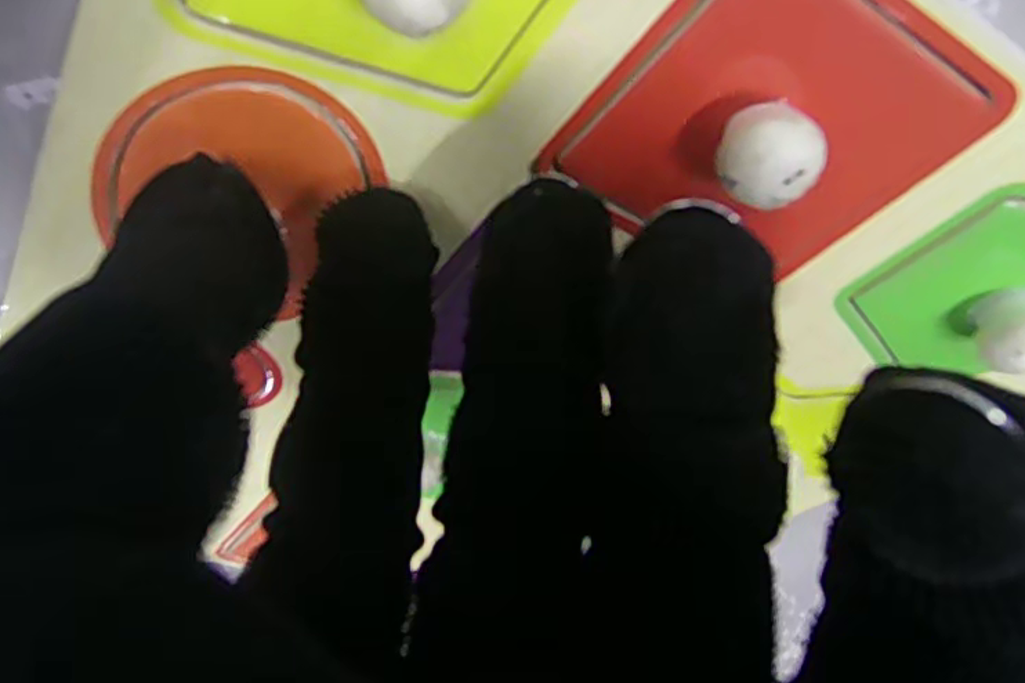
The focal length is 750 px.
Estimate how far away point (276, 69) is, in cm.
10.4
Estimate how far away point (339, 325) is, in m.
0.112
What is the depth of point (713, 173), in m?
0.113
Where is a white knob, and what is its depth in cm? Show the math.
Pixel: (775, 141)
Opposite edges: (746, 204), (794, 108)
Size in pixels = √((794 − 746)² + (204 − 108)²) = 107 px
Physical size ≈ 1.4 cm
Depth = focal length × physical size ÷ size in pixels = 750 × 1.4 ÷ 107 = 9.8 cm
